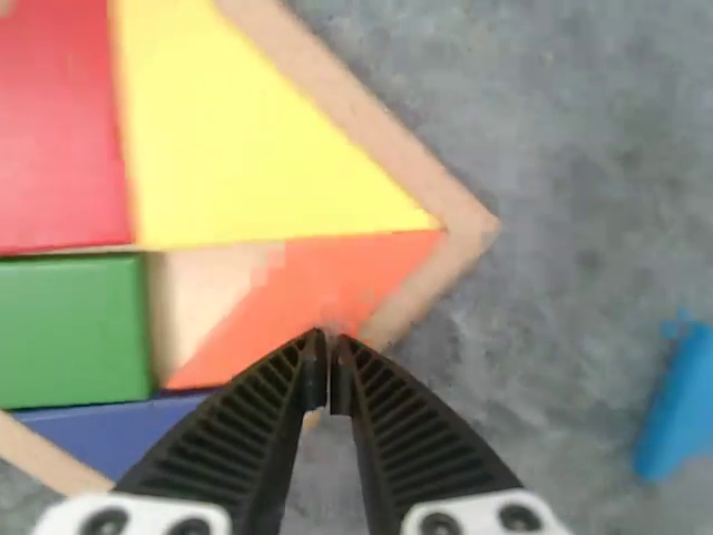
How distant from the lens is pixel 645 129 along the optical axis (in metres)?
0.131

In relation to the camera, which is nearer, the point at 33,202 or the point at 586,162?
the point at 33,202

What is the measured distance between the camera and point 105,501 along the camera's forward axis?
7.2 cm

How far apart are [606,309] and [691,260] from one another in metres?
0.027

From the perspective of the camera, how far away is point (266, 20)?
0.349 ft

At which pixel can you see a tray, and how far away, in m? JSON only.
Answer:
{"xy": [461, 223], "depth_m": 0.122}

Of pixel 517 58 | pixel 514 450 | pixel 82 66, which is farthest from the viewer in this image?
pixel 514 450

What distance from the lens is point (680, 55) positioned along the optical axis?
12.8 cm

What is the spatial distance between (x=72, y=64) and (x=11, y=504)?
118 mm

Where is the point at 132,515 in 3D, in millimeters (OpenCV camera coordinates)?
(-33, 35, 71)

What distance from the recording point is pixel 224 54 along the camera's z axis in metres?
0.107

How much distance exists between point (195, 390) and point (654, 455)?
0.425ft

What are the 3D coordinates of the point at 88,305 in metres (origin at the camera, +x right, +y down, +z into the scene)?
(-0.064, 0.009, 0.116)

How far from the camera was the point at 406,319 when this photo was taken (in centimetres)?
12.6

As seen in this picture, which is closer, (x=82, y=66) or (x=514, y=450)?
(x=82, y=66)

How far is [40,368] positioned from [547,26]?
0.146 meters

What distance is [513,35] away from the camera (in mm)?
122

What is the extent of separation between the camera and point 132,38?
0.341 feet
